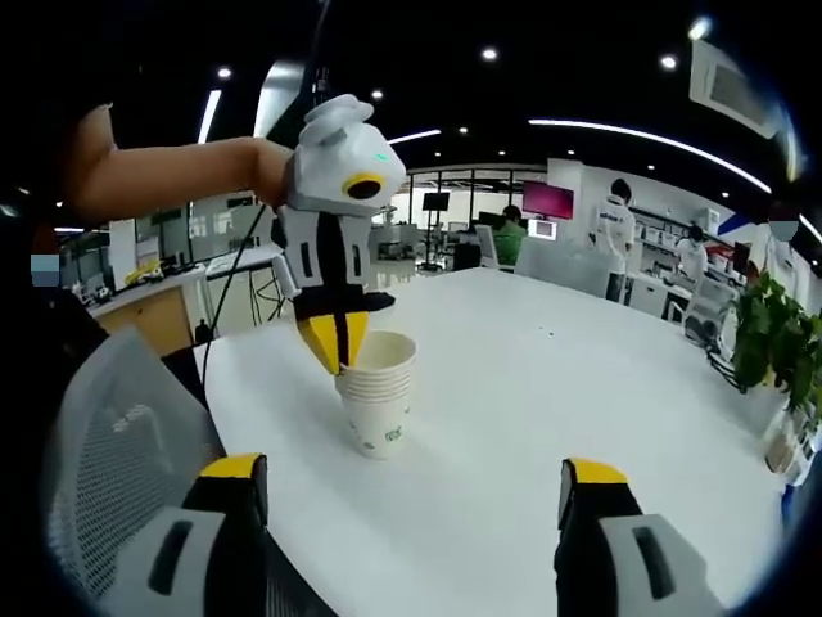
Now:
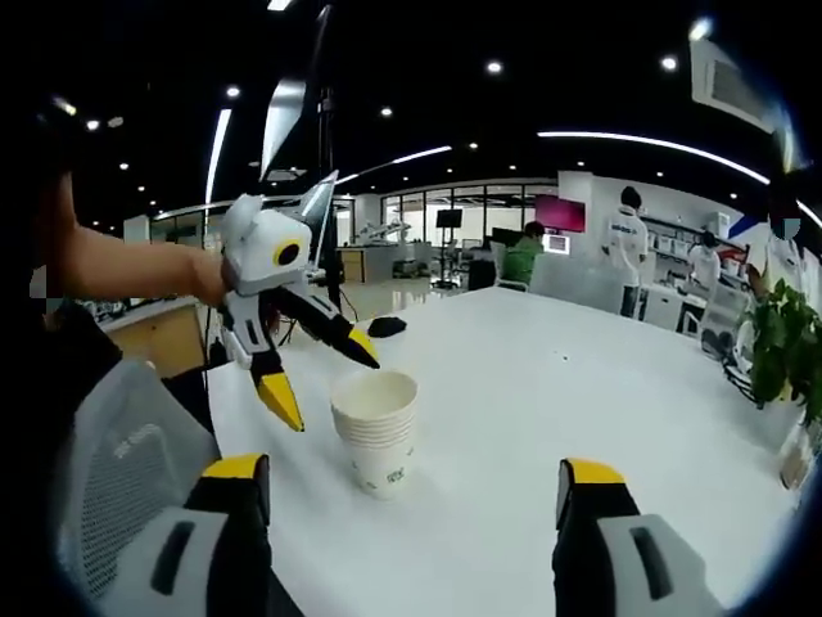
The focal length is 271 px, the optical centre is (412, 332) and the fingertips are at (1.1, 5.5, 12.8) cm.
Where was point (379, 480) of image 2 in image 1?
[377, 438]
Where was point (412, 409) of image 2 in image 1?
[411, 366]
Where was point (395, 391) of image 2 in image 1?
[395, 347]
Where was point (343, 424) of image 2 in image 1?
[344, 380]
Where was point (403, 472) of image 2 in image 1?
[401, 431]
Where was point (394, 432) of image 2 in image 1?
[394, 386]
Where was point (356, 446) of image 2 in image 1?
[356, 401]
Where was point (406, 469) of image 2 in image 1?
[403, 428]
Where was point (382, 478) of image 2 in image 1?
[380, 437]
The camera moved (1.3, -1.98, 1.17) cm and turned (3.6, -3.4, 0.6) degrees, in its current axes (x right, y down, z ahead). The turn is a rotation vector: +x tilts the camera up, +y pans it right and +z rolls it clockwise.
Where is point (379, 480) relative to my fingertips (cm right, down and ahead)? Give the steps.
Match in image 1: (377, 438)
Lens distortion: too large to triangulate
Depth by eye ≈ 22.0 cm
Right of the camera ≈ -3.0 cm
Down from the camera ≈ 13.5 cm
Offset = (right, down, depth) - fingertips = (-3.0, 13.5, 22.0) - (1.1, 5.5, 12.8) = (-4.1, 8.0, 9.2) cm
Between the fingers? no
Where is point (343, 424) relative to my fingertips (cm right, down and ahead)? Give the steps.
Match in image 1: (344, 380)
Lens distortion: too large to triangulate
Depth by eye ≈ 19.8 cm
Right of the camera ≈ -5.3 cm
Down from the camera ≈ 7.2 cm
Offset = (right, down, depth) - fingertips = (-5.3, 7.2, 19.8) - (1.1, 5.5, 12.8) = (-6.4, 1.7, 7.0) cm
Between the fingers? no
